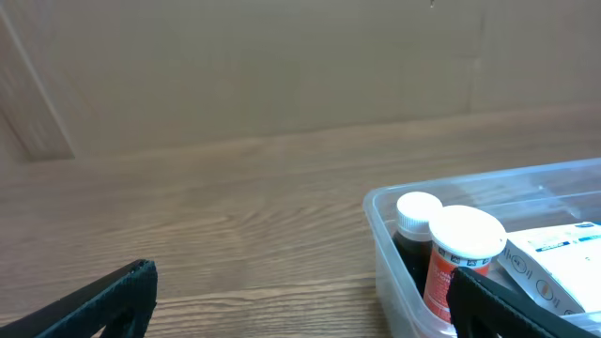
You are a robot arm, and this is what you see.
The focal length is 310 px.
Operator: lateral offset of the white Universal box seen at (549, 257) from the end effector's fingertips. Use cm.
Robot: Right by 19.9 centimetres
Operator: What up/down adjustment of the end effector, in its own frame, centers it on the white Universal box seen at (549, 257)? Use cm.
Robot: Down by 9.8 centimetres
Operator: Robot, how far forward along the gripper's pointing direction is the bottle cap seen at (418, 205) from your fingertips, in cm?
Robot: Around 10.2 centimetres
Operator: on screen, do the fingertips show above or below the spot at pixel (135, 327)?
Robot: Above
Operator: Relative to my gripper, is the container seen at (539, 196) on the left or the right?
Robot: Right
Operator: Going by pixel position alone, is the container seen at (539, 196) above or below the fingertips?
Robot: Above
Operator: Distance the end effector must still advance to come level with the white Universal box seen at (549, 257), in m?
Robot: Around 0.116 metres
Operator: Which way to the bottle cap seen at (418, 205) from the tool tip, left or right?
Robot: Right
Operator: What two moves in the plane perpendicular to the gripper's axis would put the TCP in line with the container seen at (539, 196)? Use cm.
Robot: Right by 21.3 centimetres, down by 6.8 centimetres
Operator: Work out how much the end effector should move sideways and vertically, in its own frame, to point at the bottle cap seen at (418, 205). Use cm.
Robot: Right by 7.8 centimetres, down by 3.9 centimetres
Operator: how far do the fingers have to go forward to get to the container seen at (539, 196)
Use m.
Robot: Around 0.162 metres
